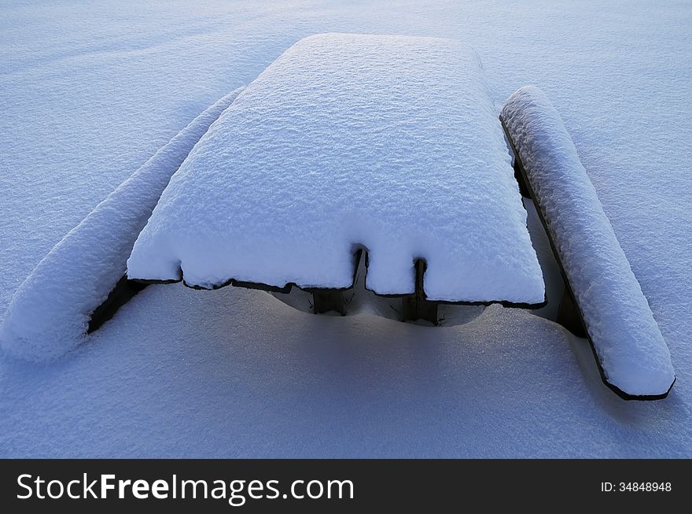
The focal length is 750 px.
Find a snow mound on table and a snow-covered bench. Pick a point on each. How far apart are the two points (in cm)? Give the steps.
Snow mound on table: at (351, 179), depth ≈ 185.7 cm
Snow-covered bench: at (586, 253), depth ≈ 203.5 cm
Offset across the image ≈ 65.9 cm
Depth offset = 203.5 - 185.7 = 17.8 cm
Distance = √(offset across the image² + depth offset²) = √(65.9² + 17.8²) = 68.3 cm
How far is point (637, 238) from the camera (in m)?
2.460
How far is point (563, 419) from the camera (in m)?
1.884
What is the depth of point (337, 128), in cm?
202.0
